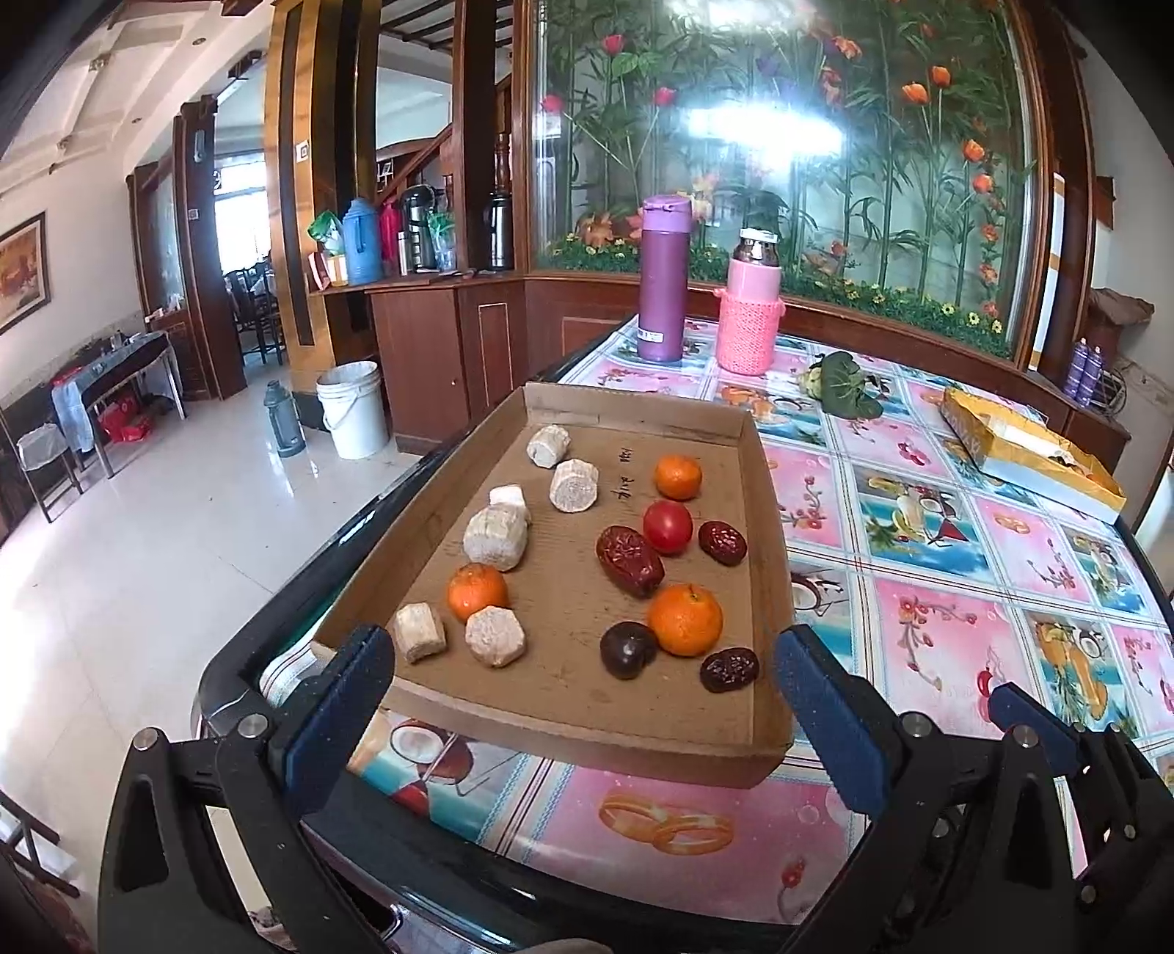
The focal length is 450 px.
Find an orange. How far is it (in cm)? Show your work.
Location: (682, 610)
Opposite edges: (647, 620), (722, 620)
Size in pixels = 722 - 647 = 75 px
Physical size ≈ 3.5 cm
Depth = focal length × physical size / size in pixels = 450 × 3.5 / 75 = 21.0 cm
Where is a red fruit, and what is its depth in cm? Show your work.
Location: (666, 521)
Opposite edges: (668, 500), (668, 555)
Size in pixels = 555 - 500 = 55 px
Physical size ≈ 3.2 cm
Depth = focal length × physical size / size in pixels = 450 × 3.2 / 55 = 26.2 cm
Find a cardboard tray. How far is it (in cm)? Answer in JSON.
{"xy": [552, 704], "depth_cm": 18.7}
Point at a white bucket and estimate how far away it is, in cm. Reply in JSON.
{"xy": [348, 389], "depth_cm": 164.9}
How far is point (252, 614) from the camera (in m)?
1.090
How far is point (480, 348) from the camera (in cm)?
153.1
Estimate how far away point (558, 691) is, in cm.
19.3
